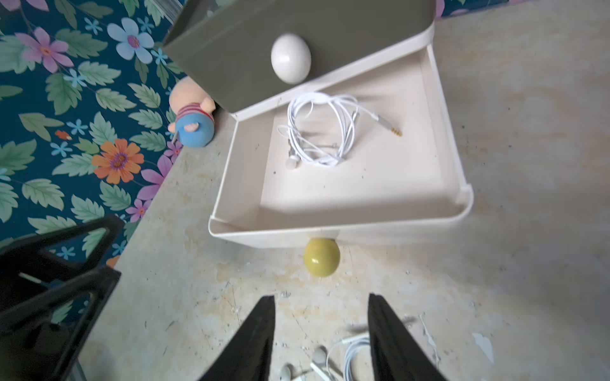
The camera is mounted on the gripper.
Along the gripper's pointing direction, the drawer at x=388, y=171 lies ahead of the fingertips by 110 mm.
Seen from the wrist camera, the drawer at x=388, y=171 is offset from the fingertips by 62 mm to the right.
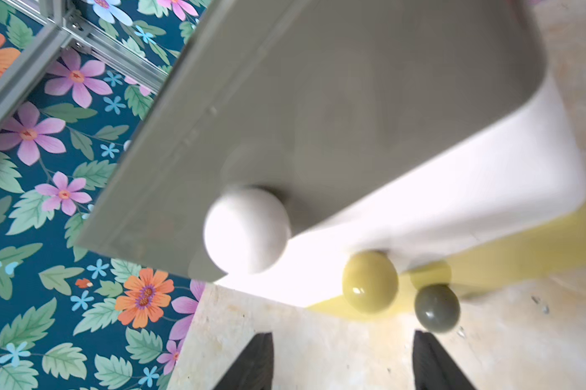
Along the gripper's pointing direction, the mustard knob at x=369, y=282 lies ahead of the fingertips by 37 mm.
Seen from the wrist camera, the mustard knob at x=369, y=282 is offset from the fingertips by 15 mm to the right.
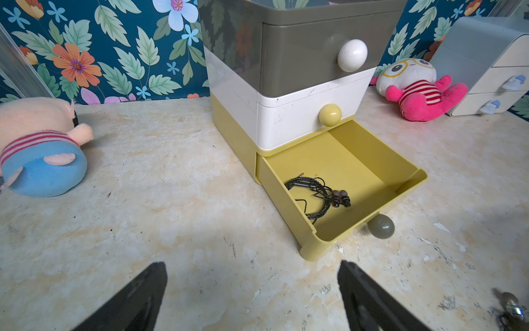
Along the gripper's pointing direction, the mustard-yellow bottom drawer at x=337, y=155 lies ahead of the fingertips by 260 mm.
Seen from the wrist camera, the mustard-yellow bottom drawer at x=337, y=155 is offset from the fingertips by 156 mm to the right.
